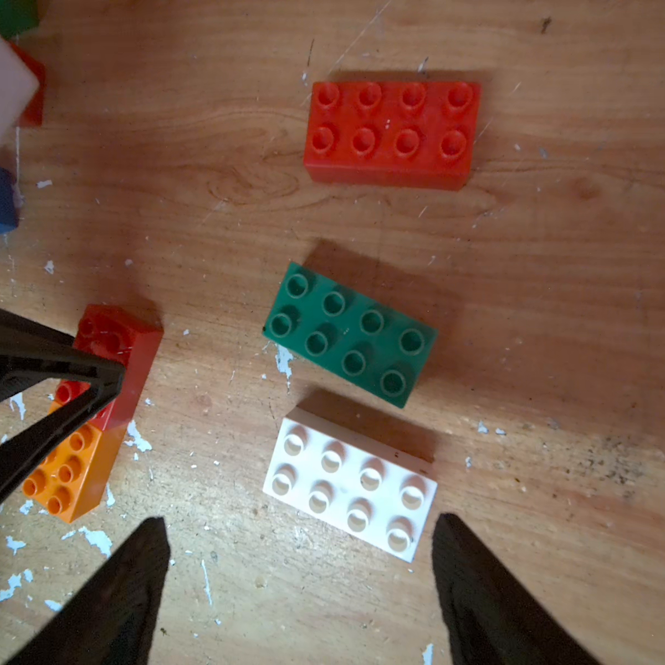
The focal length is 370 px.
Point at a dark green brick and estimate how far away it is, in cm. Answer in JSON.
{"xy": [352, 336], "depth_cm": 15.0}
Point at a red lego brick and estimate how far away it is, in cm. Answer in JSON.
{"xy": [392, 134], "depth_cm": 14.5}
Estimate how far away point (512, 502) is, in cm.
15.2
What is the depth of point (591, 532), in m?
0.145
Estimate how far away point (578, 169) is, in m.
0.147
